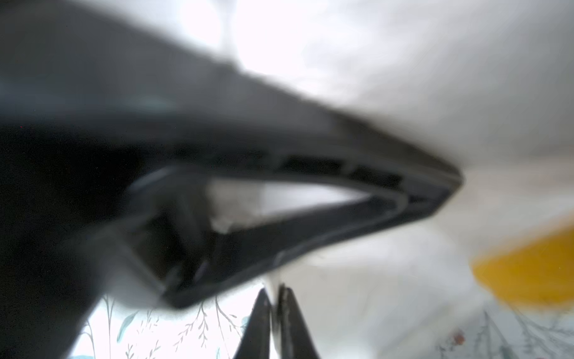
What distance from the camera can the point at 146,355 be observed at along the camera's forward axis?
151 mm

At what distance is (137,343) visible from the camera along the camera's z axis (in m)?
0.155

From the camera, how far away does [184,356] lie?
0.151 m

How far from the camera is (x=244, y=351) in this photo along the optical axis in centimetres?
5.8

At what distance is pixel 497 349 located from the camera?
6.24 inches

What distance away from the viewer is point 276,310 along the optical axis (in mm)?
81
